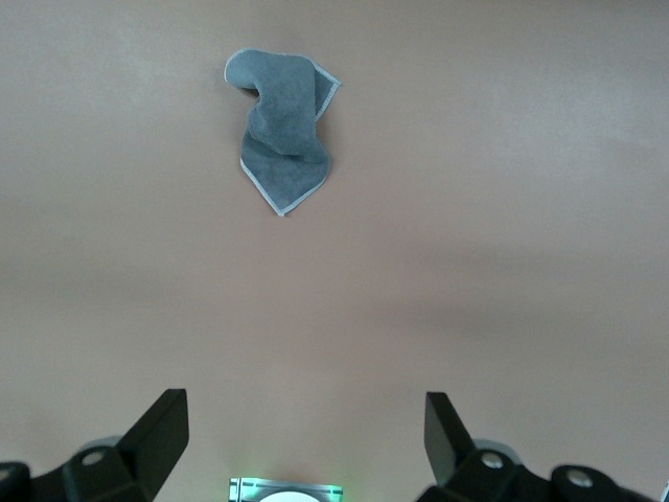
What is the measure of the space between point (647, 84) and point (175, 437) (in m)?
0.68

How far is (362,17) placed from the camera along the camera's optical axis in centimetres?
51.4

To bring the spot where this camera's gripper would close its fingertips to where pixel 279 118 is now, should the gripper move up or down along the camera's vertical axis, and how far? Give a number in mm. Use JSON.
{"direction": "up", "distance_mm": 213}

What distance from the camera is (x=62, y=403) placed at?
64.5 cm

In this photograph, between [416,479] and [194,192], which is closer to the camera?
[194,192]

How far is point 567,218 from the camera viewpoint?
581 mm

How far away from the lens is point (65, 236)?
57.5 centimetres

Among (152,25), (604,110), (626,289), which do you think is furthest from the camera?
(626,289)

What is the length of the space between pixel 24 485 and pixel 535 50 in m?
0.63

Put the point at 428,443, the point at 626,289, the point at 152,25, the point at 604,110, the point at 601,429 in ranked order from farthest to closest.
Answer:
the point at 601,429
the point at 626,289
the point at 604,110
the point at 152,25
the point at 428,443

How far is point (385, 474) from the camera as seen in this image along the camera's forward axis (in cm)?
68.2

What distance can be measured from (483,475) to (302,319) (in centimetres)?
52.2

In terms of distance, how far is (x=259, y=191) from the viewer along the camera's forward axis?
56.5 centimetres

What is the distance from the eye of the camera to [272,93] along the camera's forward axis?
45.1 centimetres

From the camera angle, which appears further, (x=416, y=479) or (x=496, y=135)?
(x=416, y=479)

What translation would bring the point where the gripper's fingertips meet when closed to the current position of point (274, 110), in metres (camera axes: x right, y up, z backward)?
(-0.060, 0.221, -0.293)

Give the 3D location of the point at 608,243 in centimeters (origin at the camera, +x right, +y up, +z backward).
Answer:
(40.0, 1.4, -59.0)

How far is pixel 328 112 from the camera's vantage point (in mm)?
543

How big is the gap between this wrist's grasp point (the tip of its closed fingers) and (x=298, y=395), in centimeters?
51.0

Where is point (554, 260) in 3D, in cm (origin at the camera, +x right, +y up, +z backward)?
(32.2, -1.2, -59.6)

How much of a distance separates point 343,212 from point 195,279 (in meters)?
0.24

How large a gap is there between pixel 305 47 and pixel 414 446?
62.8 centimetres

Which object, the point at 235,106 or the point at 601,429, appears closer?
the point at 235,106

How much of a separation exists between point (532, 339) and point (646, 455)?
0.30 meters

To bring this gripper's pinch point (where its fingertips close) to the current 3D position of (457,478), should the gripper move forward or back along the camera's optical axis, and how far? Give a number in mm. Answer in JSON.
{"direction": "back", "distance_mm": 64}

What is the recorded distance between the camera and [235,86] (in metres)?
0.49

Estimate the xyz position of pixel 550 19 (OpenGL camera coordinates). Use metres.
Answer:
(0.274, 0.300, -0.515)
